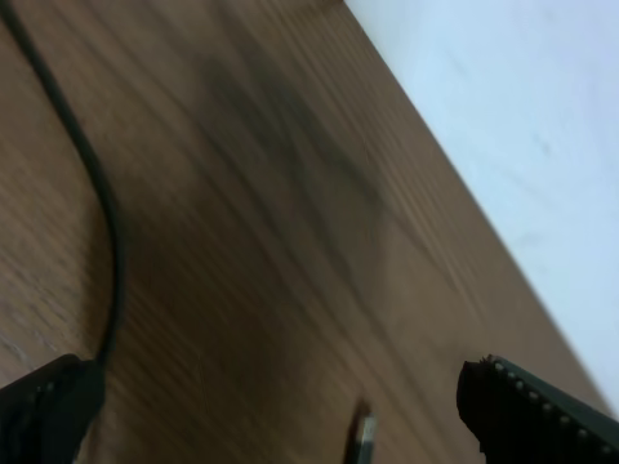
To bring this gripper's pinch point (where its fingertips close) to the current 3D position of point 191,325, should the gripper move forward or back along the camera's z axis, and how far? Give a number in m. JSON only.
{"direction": "forward", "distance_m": 0.093}

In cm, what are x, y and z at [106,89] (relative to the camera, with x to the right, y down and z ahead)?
(-9.2, -6.5, 18.4)

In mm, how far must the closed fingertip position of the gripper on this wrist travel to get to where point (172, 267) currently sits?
110

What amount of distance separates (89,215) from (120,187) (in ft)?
0.06

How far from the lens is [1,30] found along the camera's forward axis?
16.5 centimetres

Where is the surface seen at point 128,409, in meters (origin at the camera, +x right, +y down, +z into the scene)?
(-0.075, 0.074, 0.169)

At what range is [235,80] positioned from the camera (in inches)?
8.65

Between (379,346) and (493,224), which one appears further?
(493,224)

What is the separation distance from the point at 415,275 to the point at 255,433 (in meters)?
0.14

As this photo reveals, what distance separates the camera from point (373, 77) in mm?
275

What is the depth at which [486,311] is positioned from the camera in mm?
298

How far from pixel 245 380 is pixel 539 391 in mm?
147

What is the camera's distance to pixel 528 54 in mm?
229

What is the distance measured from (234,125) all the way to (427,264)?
0.15m

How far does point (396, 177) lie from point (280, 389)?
14.8cm

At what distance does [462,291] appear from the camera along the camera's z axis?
28.8cm

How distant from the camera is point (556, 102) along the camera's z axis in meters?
0.24

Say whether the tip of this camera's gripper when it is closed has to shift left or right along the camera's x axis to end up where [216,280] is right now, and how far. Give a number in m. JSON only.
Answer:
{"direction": "left", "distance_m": 0.038}

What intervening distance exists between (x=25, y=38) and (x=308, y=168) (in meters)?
0.14

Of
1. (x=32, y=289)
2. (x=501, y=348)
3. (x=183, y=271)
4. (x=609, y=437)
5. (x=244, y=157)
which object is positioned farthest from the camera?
(x=501, y=348)

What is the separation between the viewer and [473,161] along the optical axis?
0.949 feet

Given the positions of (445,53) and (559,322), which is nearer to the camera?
(445,53)

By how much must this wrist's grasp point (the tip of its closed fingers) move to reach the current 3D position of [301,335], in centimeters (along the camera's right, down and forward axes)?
(0.2, 2.0, 12.3)

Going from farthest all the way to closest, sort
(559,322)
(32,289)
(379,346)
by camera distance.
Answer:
(559,322) → (379,346) → (32,289)

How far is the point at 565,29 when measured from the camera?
8.37 inches

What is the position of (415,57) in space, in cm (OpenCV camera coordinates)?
(6.6, -10.9, 26.6)

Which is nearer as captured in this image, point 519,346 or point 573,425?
point 573,425
